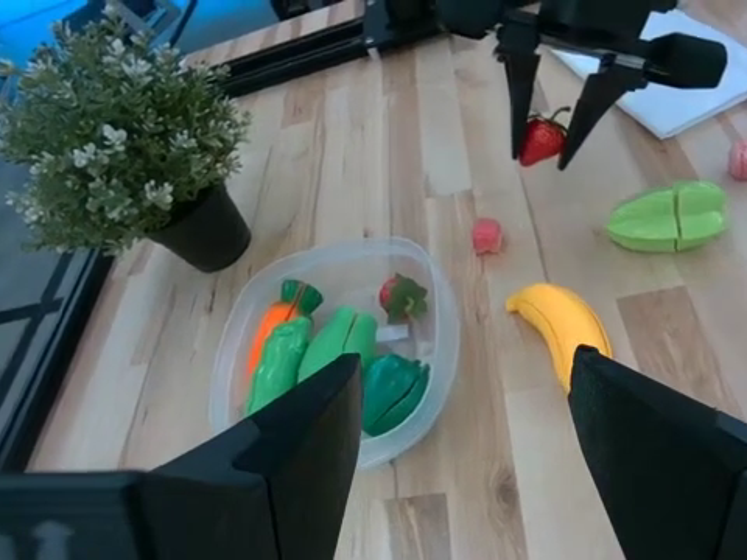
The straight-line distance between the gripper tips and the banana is two hundred thirty-seven millimetres.
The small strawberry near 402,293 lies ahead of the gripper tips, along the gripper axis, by two hundred forty-five millimetres.
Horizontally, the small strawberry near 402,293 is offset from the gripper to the left.
